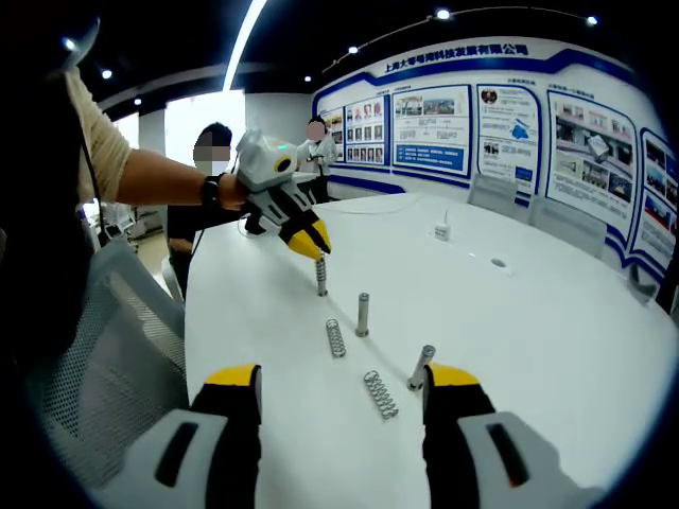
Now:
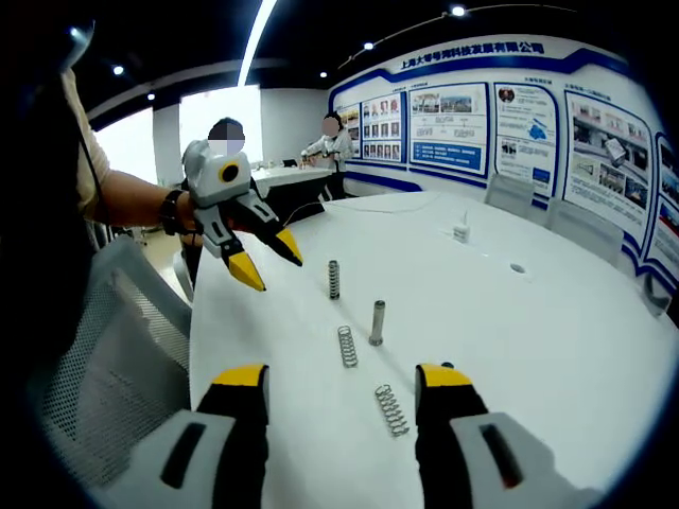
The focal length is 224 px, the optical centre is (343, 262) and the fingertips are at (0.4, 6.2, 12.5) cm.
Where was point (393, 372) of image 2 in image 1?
[379, 360]
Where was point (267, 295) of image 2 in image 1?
[257, 294]
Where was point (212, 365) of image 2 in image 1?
[207, 361]
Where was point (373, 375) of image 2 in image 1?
[361, 364]
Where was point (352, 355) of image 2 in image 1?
[341, 346]
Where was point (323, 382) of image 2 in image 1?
[313, 373]
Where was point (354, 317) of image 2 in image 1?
[341, 311]
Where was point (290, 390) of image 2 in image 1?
[282, 382]
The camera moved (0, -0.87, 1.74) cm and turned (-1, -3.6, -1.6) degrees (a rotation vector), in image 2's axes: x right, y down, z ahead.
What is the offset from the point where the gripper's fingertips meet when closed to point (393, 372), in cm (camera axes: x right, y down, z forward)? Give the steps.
Match in image 1: (379, 360)
Lens distortion: too large to triangulate
Estimated depth: about 20.6 cm
Right of the camera: about 5.1 cm
Down from the camera: about 11.3 cm
From the fingertips = (right, down, depth) - fingertips = (5.1, 11.3, 20.6) - (0.4, 6.2, 12.5) = (4.7, 5.1, 8.1) cm
Between the fingers? no
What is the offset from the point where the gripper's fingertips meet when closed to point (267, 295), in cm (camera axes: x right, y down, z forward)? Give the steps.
Match in image 1: (257, 294)
Lens distortion: small
Without the rotation = (257, 294) rotated by (1, 3.6, 1.6) degrees = (272, 287)
Shift in y = 287 - 295 = -8 px, too small to triangulate
Estimated depth: about 32.9 cm
Right of the camera: about -11.6 cm
Down from the camera: about 5.1 cm
From the fingertips = (right, down, depth) - fingertips = (-11.6, 5.1, 32.9) - (0.4, 6.2, 12.5) = (-12.0, -1.1, 20.4) cm
Between the fingers? no
